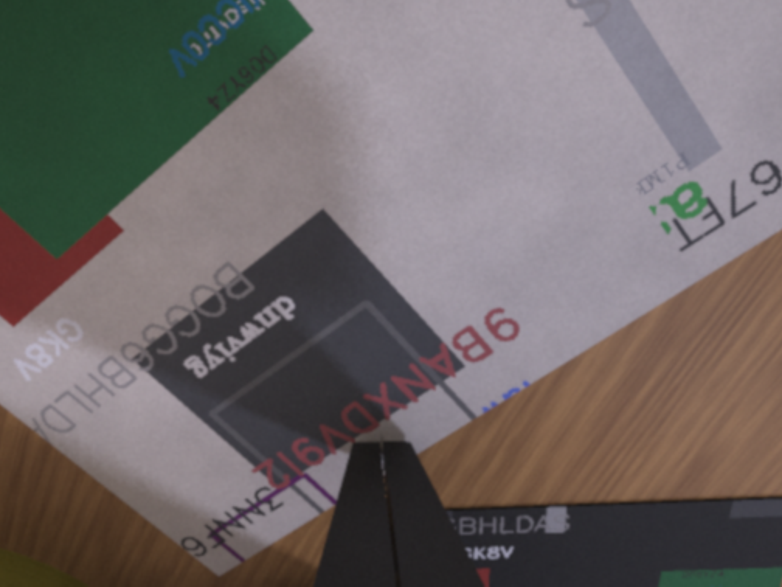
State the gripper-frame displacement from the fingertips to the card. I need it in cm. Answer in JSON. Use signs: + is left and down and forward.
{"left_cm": -6, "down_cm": 3, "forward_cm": 0}
